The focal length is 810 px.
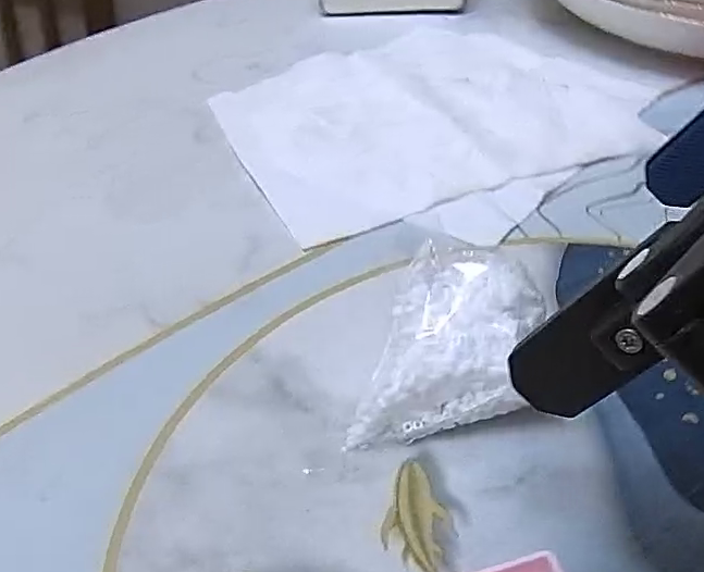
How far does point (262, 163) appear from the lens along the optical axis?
32.4 cm

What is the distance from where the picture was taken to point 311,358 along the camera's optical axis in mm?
234

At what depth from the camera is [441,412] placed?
0.200 meters

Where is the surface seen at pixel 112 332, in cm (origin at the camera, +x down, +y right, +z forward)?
(1.3, -7.7, 25.3)

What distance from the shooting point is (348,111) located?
1.145 ft

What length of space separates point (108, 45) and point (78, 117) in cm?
10.5

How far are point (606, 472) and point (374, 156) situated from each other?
171mm

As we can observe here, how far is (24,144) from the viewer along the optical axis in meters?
0.371

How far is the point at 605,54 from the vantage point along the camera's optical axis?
0.403 metres

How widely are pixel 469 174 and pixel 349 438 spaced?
0.443 feet

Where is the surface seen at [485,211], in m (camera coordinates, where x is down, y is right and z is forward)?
(-0.027, 0.047, 0.287)

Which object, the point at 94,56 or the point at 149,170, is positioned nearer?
the point at 149,170

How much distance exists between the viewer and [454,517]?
0.185 m

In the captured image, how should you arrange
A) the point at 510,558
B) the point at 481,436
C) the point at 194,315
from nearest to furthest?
1. the point at 510,558
2. the point at 481,436
3. the point at 194,315

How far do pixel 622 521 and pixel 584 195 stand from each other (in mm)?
148

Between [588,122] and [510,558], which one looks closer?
[510,558]

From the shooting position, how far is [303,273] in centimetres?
26.7

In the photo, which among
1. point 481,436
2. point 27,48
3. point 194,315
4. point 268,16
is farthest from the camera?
point 27,48

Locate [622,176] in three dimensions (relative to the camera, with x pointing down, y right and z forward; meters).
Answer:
(-0.044, 0.103, 0.302)

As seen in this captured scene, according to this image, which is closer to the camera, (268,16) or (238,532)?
(238,532)

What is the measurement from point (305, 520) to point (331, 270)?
0.099m

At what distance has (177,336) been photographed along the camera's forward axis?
248mm

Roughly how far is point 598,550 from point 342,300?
0.377 ft
